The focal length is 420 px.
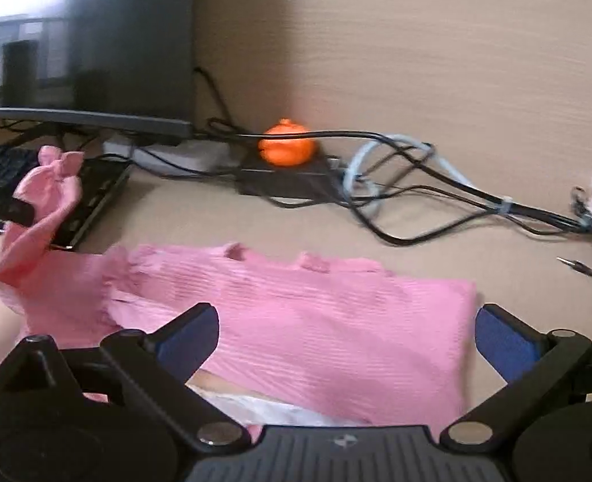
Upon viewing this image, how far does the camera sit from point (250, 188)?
1.539ft

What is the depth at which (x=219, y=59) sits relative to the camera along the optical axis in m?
0.488

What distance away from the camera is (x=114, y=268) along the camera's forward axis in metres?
0.338

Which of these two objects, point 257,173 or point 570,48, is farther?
point 257,173

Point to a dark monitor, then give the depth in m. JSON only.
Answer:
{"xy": [66, 11], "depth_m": 0.391}

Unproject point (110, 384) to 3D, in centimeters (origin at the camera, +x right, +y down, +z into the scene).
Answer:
(-4.0, 3.1, 8.2)

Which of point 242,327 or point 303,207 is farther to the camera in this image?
point 303,207

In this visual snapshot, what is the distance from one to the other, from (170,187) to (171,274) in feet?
0.628

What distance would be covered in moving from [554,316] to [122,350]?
0.327 m

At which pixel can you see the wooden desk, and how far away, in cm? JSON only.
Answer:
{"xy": [237, 216], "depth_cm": 43.9}

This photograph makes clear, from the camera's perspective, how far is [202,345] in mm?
119

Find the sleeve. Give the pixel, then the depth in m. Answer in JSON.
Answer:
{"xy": [46, 188], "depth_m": 0.341}

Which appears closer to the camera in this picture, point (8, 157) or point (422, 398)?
point (422, 398)

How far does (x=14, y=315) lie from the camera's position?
0.322 metres

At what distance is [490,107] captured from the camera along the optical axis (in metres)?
0.380

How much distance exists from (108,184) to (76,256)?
113 millimetres

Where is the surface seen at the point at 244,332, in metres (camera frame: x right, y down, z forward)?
(-0.034, 0.060, 0.276)

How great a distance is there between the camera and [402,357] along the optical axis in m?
0.260

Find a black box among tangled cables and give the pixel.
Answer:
[282, 180]

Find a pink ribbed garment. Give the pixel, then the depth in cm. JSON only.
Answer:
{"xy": [317, 319], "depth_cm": 28.3}

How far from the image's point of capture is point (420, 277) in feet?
1.145

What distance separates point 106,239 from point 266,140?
201 mm
